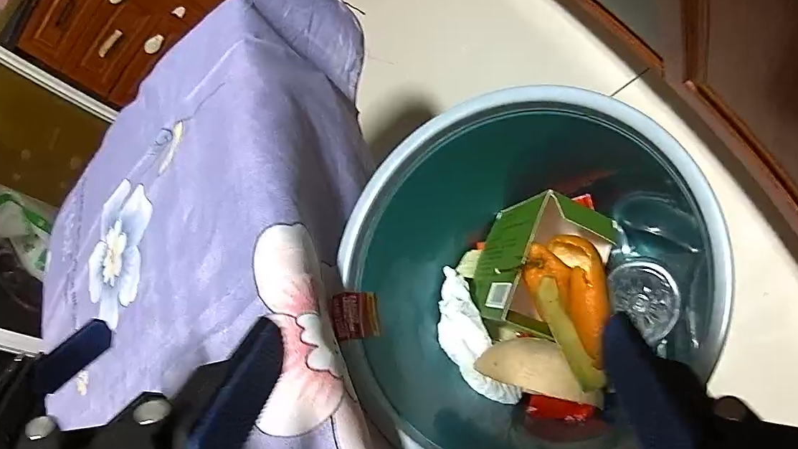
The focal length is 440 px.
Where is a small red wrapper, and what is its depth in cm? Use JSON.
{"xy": [355, 315], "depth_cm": 27.6}
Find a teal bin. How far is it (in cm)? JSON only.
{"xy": [393, 315], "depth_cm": 31.9}
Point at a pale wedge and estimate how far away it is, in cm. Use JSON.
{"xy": [533, 365], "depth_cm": 27.6}
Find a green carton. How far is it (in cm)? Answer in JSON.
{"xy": [518, 236], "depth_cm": 31.5}
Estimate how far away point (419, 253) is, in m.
0.349
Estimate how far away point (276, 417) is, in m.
0.201
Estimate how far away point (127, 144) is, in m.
0.431
